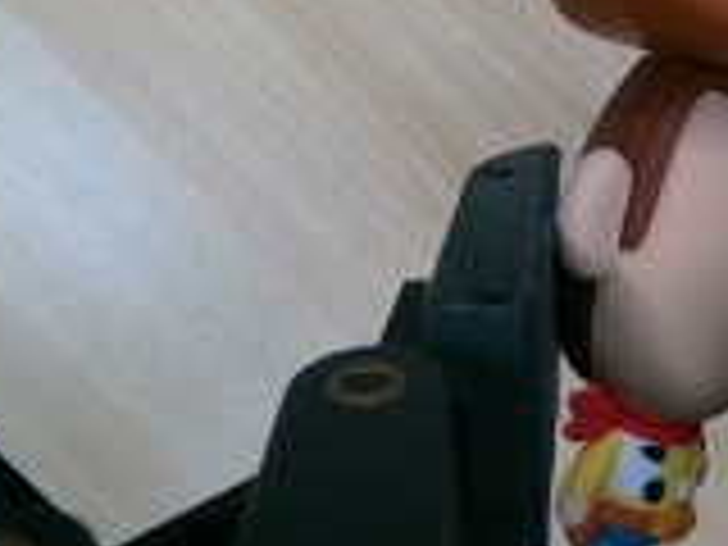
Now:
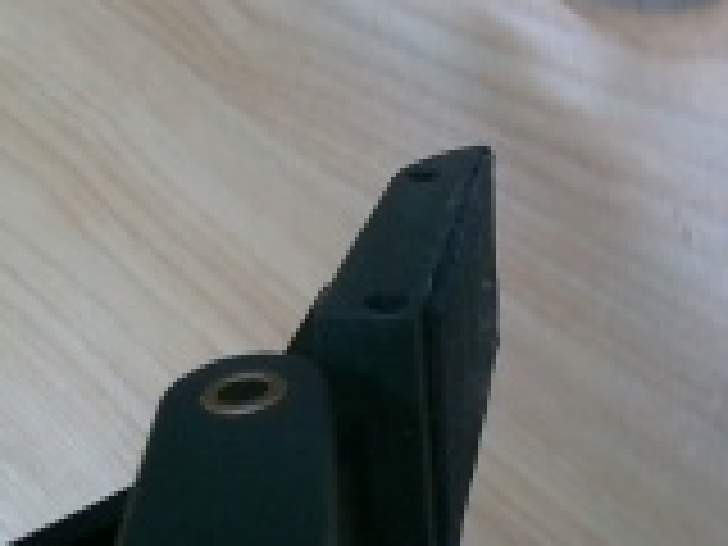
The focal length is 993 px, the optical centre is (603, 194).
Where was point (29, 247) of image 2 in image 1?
[285, 80]
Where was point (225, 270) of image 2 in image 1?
[421, 114]
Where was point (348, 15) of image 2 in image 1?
out of view
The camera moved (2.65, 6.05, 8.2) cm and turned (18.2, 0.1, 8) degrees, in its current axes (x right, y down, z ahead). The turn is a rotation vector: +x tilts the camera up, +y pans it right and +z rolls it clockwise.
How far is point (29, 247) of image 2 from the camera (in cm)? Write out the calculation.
Match in image 1: (285, 80)
Lens distortion: small
With the camera's turn undone = (285, 80) rotated by (-18.2, -0.1, -8) degrees = (286, 445)
Shift in x = 286 − 29 = 257 px
Pixels from centre = 286 − 603 = -317 px
Depth = (focal length × move right − pixels from centre × move ahead) ÷ shift = (993 × 2.65 − (-317) × 8.2) ÷ 257 = (2631.45 − (-2599.4)) ÷ 257 = 5230.85 ÷ 257 = 20.4 cm
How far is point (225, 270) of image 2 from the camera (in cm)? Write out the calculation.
Match in image 1: (421, 114)
Lens distortion: small
With the camera's turn undone = (421, 114) rotated by (-18.2, -0.1, -8) degrees = (427, 461)
Shift in x = 427 − 225 = 202 px
Pixels from centre = 427 − 603 = -176 px
Depth = (focal length × move right − pixels from centre × move ahead) ÷ shift = (993 × 2.65 − (-176) × 8.2) ÷ 202 = (2631.45 − (-1443.2)) ÷ 202 = 4074.65 ÷ 202 = 20.2 cm
